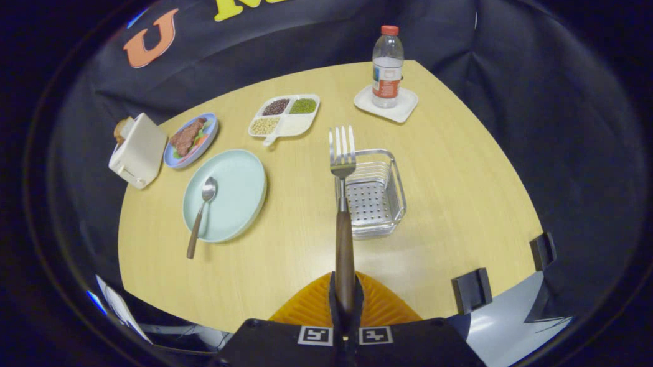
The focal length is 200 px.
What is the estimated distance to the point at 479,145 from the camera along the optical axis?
309 mm

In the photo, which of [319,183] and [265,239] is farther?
[319,183]

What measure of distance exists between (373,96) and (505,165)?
0.325 meters

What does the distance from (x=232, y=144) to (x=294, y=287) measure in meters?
0.384

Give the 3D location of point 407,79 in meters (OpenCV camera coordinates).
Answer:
(0.218, -0.341, 0.463)

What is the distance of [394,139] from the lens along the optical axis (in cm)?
35.7

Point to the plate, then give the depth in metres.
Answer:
(236, 190), 0.356 metres

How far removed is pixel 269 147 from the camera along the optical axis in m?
0.408

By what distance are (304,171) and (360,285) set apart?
271mm

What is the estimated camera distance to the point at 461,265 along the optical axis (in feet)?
0.697

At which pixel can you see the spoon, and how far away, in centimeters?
(209,189), 36.3 centimeters

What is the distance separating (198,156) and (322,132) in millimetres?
318

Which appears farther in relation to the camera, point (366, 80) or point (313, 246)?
point (366, 80)

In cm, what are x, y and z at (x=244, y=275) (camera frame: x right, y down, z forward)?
(-13.7, 16.6, 27.1)

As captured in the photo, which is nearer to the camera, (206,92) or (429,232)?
(429,232)

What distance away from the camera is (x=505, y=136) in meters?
0.568

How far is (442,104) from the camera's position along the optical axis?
1.263 ft

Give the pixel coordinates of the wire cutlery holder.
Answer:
(376, 198)

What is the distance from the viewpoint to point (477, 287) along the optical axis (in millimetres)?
172

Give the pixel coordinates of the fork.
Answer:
[343, 207]

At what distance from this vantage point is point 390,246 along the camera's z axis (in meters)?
0.256
